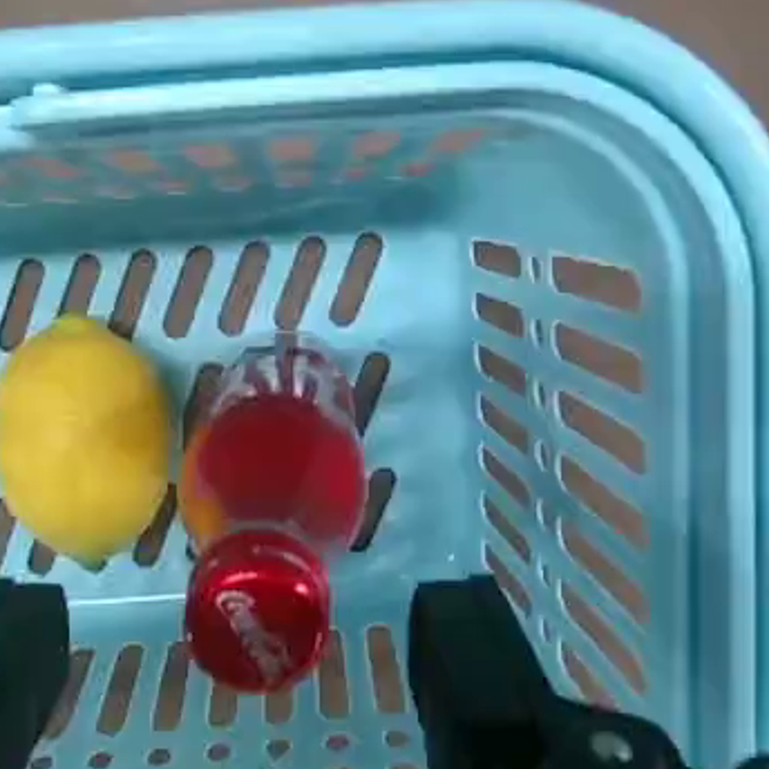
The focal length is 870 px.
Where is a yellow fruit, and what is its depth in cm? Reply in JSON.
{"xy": [81, 437], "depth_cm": 28.8}
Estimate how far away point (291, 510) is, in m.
0.20
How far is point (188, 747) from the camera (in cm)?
27.8
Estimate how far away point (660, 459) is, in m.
0.19
